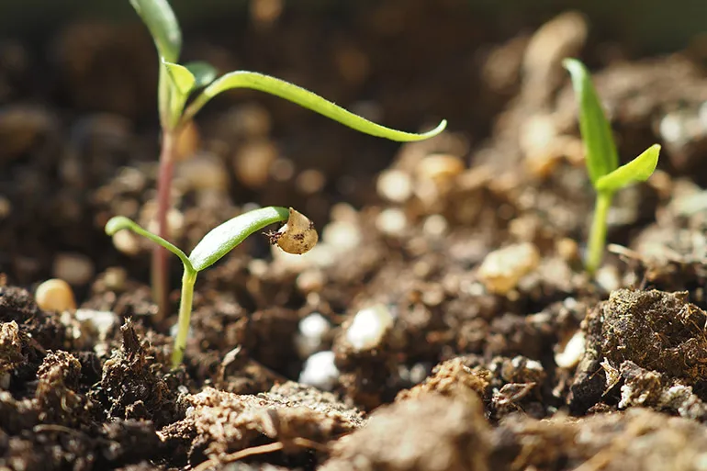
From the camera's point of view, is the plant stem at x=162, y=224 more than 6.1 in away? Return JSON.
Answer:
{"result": false}
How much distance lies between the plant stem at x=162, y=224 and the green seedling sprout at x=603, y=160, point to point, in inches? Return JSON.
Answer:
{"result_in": 2.0}
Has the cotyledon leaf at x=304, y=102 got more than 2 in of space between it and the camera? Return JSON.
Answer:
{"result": true}
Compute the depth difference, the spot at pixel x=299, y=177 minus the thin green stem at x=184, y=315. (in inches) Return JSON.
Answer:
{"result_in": 1.8}
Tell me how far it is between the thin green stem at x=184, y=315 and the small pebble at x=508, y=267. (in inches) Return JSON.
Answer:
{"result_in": 1.5}
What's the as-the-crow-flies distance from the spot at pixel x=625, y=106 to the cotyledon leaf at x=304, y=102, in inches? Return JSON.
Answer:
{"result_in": 2.2}
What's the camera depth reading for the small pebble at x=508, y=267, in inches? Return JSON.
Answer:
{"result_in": 4.6}
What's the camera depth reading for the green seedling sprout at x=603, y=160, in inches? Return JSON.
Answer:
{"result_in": 4.4}
